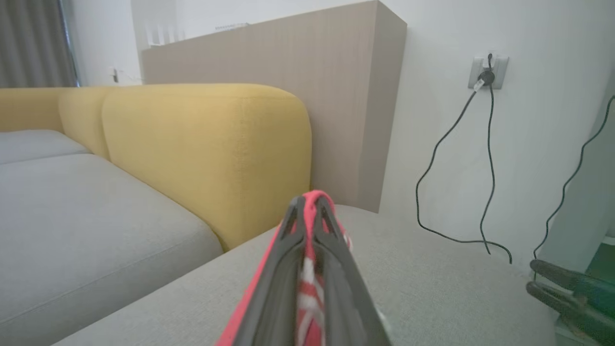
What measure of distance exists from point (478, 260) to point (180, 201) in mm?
811

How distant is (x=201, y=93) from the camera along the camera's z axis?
65.0cm

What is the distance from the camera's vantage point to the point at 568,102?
562mm

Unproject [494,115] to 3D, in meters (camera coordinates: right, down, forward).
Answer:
(0.545, -0.198, 0.666)

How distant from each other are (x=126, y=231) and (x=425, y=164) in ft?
2.923

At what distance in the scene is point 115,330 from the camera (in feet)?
0.943

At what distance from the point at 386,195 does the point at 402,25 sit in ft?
1.905

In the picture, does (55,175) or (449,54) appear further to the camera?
(55,175)

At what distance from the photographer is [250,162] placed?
0.579m

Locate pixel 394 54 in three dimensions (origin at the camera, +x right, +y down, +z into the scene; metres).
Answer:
(0.270, -0.399, 0.717)

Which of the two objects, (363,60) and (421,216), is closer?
(363,60)

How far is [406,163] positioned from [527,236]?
0.423m

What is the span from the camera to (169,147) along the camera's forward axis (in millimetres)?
733

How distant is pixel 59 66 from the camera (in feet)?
7.870

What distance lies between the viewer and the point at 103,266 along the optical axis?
42.9 centimetres

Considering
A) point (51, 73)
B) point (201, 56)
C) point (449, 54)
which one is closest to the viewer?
point (449, 54)

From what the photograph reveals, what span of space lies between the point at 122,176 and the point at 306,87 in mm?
760

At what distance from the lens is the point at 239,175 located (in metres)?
0.582

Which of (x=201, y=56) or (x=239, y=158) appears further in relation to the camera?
(x=201, y=56)

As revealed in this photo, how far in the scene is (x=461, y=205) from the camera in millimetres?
785

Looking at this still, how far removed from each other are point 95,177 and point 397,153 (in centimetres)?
109.5

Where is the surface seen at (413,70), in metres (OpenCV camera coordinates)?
(0.349, -0.373, 0.763)

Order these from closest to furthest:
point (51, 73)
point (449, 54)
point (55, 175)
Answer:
point (449, 54) → point (55, 175) → point (51, 73)
